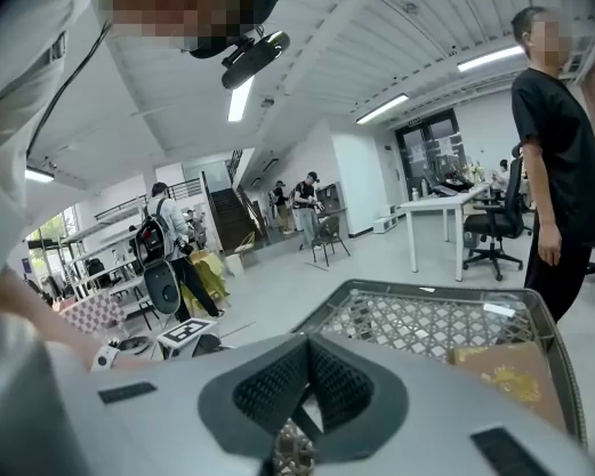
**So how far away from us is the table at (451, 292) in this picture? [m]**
roughly 0.36 m

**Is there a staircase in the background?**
Yes, there is a dark staircase at the back of the room.

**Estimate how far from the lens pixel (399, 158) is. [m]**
roughly 4.59 m

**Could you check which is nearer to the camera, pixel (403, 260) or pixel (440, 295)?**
pixel (440, 295)

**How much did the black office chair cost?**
Can't tell from the photo.

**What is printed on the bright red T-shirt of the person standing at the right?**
The T-shirt of the person at the right is black, not bright red.

